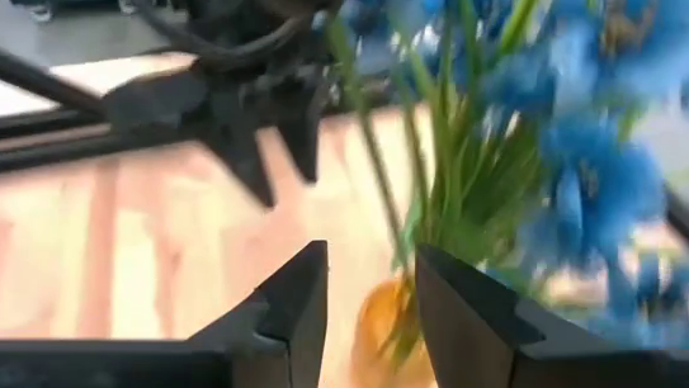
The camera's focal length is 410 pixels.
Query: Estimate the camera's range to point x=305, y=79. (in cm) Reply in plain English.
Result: The camera is separated from point x=305, y=79 by 27.8 cm.
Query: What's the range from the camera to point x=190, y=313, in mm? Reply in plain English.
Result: In this image, the depth of point x=190, y=313 is roughly 336 mm.
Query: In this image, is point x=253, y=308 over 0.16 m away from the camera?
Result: no
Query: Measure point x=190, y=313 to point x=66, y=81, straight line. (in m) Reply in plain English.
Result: Measured point to point, point x=190, y=313 and point x=66, y=81 are 0.246 m apart.
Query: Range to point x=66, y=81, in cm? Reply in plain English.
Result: From the lens, point x=66, y=81 is about 37.1 cm away.
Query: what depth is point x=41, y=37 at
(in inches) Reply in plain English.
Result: From the lens, point x=41, y=37 is about 78.9 in away.
